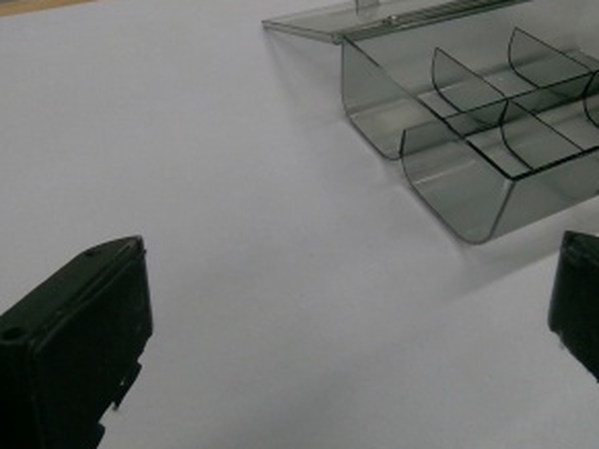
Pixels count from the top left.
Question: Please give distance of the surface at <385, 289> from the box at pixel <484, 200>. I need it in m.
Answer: 0.051 metres

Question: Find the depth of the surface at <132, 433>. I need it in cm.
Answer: 14.1 centimetres

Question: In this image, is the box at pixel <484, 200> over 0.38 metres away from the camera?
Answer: No

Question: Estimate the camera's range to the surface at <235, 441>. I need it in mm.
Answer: 139 millimetres

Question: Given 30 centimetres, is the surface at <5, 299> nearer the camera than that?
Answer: Yes

